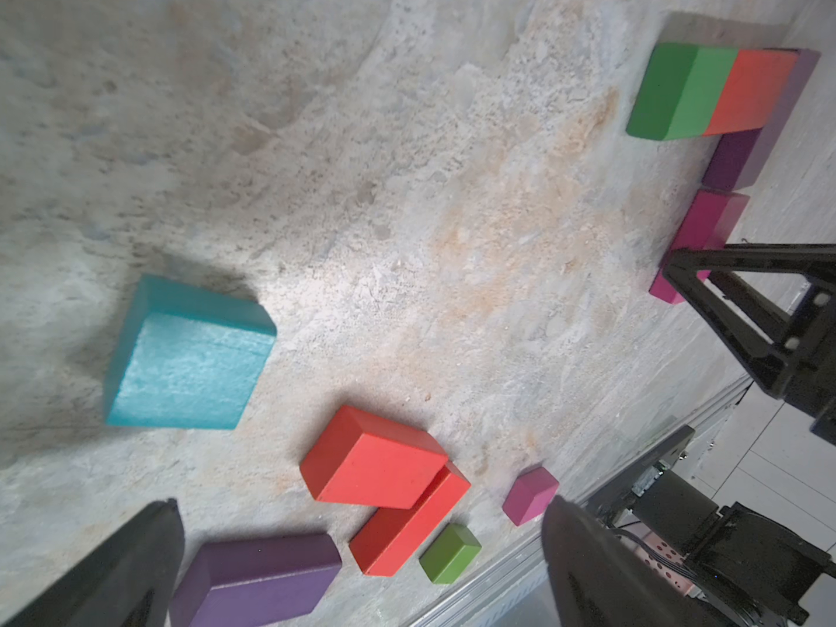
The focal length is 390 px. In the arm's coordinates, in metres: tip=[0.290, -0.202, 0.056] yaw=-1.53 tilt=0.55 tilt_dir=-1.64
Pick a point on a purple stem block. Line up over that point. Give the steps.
Purple stem block: at (253, 581)
Spot straight below the gripper: (294, 396)
Gap right in the image ≈ -0.025 m
Gap up in the image ≈ -0.059 m
Image right, in the arm's axes = (cos(yaw), sin(yaw)) = (cos(-1.53), sin(-1.53)) = (0.041, -0.999)
Image up, in the arm's axes = (-sin(yaw), cos(yaw)) = (0.999, 0.041)
Move = gap right × image right + gap up × image up = -0.025 × (0.041, -0.999) + (-0.059) × (0.999, 0.041) = (-0.060, 0.023) m
New position = tip + move = (0.290, -0.202) + (-0.060, 0.023) = (0.230, -0.179) m
Length of the move = √((-0.060)² + 0.023²) = 0.064 m
Lined up before the move (within 0.02 m)? 0.064 ≥ 0.02, so no
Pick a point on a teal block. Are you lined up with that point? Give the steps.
Teal block: at (194, 345)
Spot straight below the gripper: (294, 396)
Gap right in the image ≈ -0.025 m
Gap up in the image ≈ 0.039 m
Image right, in the arm's axes = (cos(yaw), sin(yaw)) = (cos(-1.53), sin(-1.53)) = (0.041, -0.999)
Image up, in the arm's axes = (-sin(yaw), cos(yaw)) = (0.999, 0.041)
Move = gap right × image right + gap up × image up = -0.025 × (0.041, -0.999) + 0.039 × (0.999, 0.041) = (0.038, 0.027) m
New position = tip + move = (0.290, -0.202) + (0.038, 0.027) = (0.328, -0.175) m
Length of the move = √(0.038² + 0.027²) = 0.047 m
Lined up (within 0.02 m)? 0.047 ≥ 0.02, so no
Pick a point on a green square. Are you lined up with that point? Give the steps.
Green square: at (689, 70)
Spot straight below the gripper: (294, 396)
Gap right in the image ≈ 0.146 m
Gap up in the image ≈ 0.085 m
Image right, in the arm's axes = (cos(yaw), sin(yaw)) = (cos(-1.53), sin(-1.53)) = (0.041, -0.999)
Image up, in the arm's axes = (-sin(yaw), cos(yaw)) = (0.999, 0.041)
Move = gap right × image right + gap up × image up = 0.146 × (0.041, -0.999) + 0.085 × (0.999, 0.041) = (0.091, -0.142) m
New position = tip + move = (0.290, -0.202) + (0.091, -0.142) = (0.381, -0.344) m
Length of the move = √(0.091² + (-0.142)²) = 0.169 m
Lined up (within 0.02 m)? 0.169 ≥ 0.02, so no
